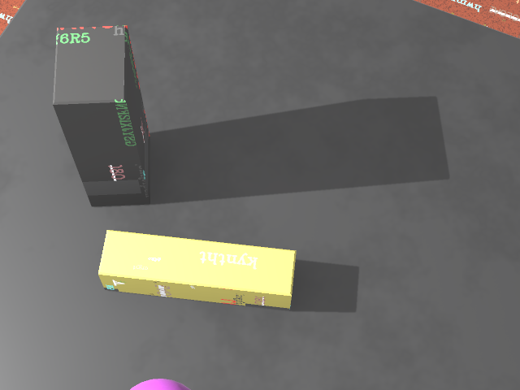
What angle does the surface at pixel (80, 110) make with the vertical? 0 degrees.
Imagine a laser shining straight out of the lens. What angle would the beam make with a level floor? 65 degrees.
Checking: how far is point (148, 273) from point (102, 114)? 8.0cm.
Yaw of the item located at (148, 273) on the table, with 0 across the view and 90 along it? 7 degrees.
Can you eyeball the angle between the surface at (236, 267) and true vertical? 90 degrees.
